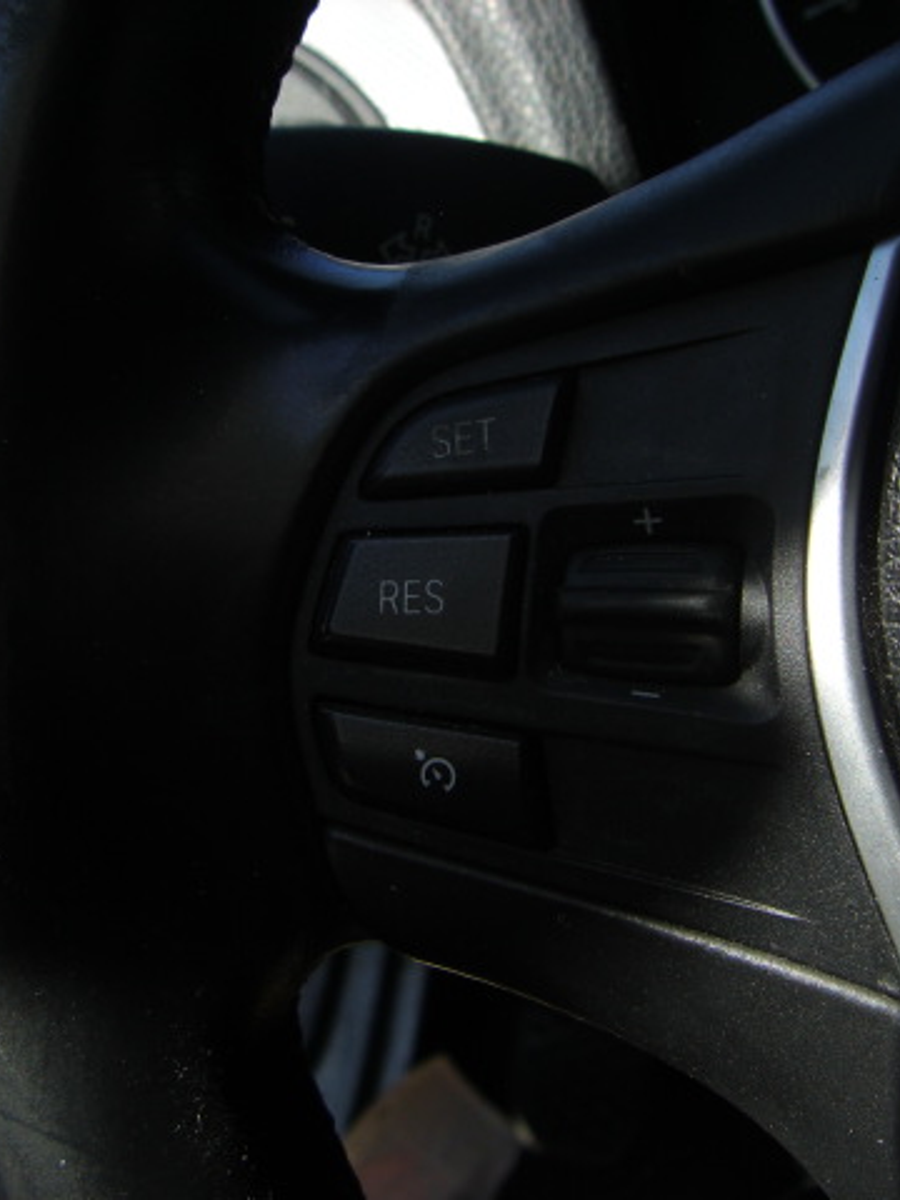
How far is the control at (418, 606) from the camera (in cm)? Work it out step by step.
Edge pixels: (327, 601), (507, 600)
Real size ≈ 1.9 cm
Size in the image = sqrt((507 - 327)^2 + (601 - 600)^2) = 180 px
Focal length ≈ 1760 px
Distance from the camera = focal length * real size / size in the image = 1760 * 1.9 / 180 = 18.6 cm
